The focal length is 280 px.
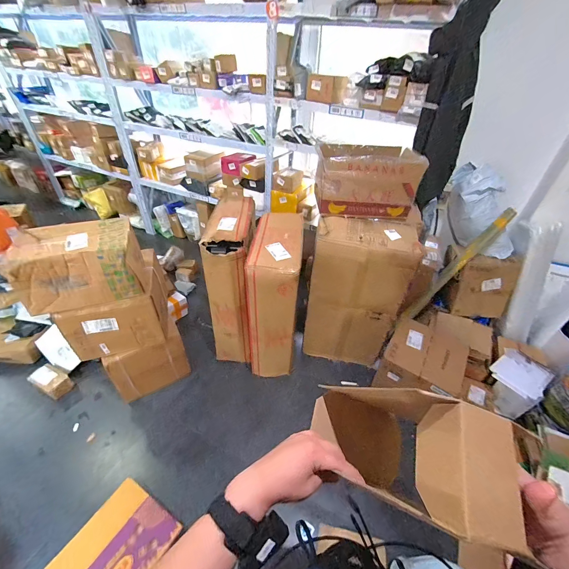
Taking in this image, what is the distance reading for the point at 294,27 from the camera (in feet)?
5.071

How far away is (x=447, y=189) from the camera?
4.597ft

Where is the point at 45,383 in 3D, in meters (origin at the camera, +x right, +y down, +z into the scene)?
(-1.164, 0.483, 1.384)

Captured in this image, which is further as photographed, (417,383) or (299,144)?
(299,144)

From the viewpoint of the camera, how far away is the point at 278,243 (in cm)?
118.1

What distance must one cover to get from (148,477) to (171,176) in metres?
1.992

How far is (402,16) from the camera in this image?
117.5 cm

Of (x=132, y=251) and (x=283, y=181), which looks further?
(x=283, y=181)

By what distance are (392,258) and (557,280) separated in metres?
0.702

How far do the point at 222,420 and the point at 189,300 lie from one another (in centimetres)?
86.1

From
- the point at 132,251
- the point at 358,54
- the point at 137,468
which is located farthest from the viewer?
the point at 358,54

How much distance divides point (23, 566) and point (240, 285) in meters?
1.254

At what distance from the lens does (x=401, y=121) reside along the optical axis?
4.225 ft

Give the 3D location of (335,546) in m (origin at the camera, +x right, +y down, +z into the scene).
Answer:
(0.084, 0.424, 0.446)

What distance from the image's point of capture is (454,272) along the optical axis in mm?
1361

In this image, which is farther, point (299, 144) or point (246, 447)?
point (299, 144)

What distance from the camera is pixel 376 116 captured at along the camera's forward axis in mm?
1328

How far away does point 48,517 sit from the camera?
1092 mm

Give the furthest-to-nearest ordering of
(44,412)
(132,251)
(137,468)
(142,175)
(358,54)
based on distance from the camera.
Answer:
(142,175) > (358,54) > (44,412) > (137,468) > (132,251)

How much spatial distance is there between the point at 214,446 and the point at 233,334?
50.7cm

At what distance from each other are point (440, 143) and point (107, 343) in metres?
1.694

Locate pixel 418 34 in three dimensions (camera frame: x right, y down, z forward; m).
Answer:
(0.602, -1.115, 1.222)

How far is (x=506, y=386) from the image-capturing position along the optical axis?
1.145 meters
